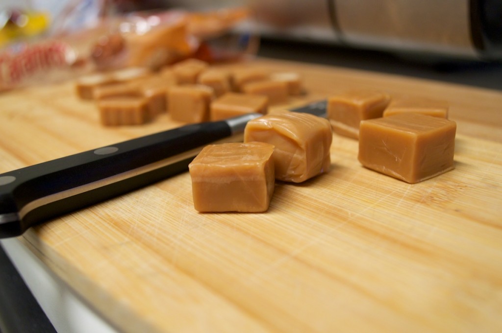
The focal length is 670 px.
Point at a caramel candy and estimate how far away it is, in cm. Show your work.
Position in the image: (408, 146)
Edges: (359, 145), (454, 147)
Apparent size = sqrt((454 - 359)^2 + (147 - 145)^2) = 95 px
Real size: about 2.6 cm
Distance from the camera = focal length * real size / apparent size = 670 * 2.6 / 95 = 18.3 cm
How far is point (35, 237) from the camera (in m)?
0.171
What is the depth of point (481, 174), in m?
0.189
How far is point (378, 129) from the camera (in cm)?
18.7
